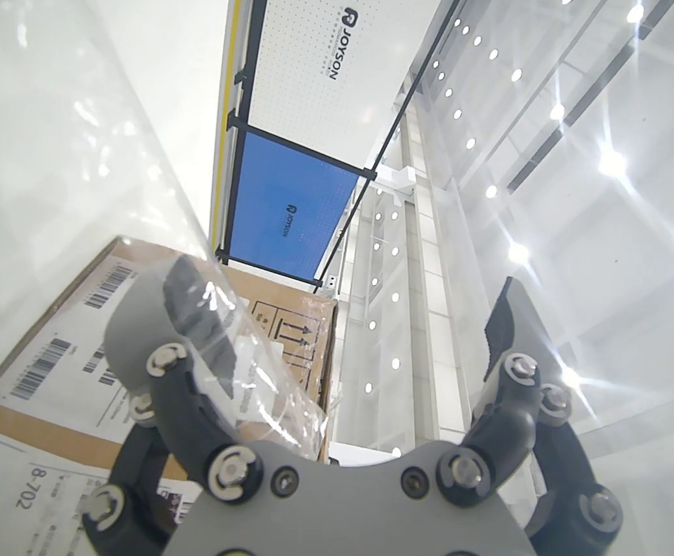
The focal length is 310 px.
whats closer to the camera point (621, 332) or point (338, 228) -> point (338, 228)
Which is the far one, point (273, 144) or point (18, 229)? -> point (273, 144)
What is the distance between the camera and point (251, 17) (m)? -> 1.70
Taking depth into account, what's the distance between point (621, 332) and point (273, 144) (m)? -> 4.73
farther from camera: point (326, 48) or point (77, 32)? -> point (326, 48)
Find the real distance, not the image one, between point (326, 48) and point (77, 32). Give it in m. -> 2.09
